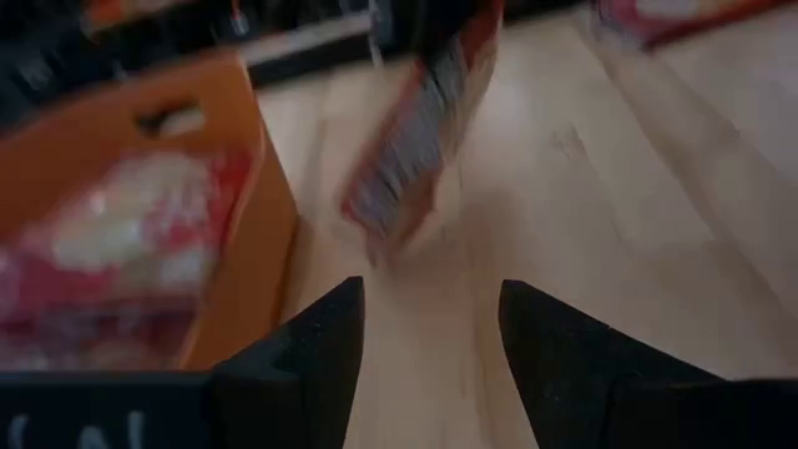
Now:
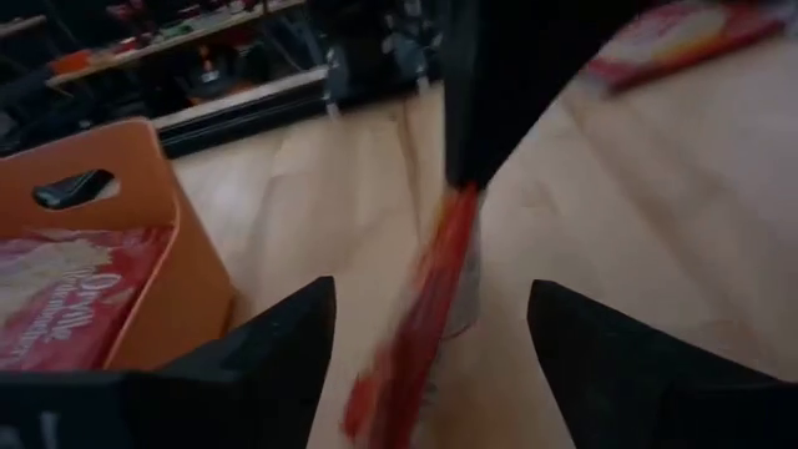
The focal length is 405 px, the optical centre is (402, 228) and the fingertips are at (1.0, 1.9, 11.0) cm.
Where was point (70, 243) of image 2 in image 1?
[175, 165]
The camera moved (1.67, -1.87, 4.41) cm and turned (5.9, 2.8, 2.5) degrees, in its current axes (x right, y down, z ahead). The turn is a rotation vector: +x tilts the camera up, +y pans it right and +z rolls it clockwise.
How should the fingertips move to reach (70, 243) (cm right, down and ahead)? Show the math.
Match in image 1: (175, 165)
Lens distortion: small
With the camera's turn undone = (175, 165) rotated by (-5.9, -2.8, -2.5) degrees = (149, 217)
Parallax in x = 149 − 70 = 79 px
Pixels from centre = 149 − 402 = -253 px
Depth = (focal length × move right − pixels from centre × move ahead) ÷ parallax = (405 × 1.67 − (-253) × 4.41) ÷ 79 = (676.35 − (-1115.73)) ÷ 79 = 1792.08 ÷ 79 = 22.7 cm
Right of the camera ≈ -18.8 cm
Down from the camera ≈ 0.9 cm
From the fingertips = (right, down, depth) − fingertips = (-18.8, 0.9, 22.7) − (1.0, 1.9, 11.0) = (-19.8, -1.0, 11.7) cm
If I closed now, would that point be between the fingertips? no
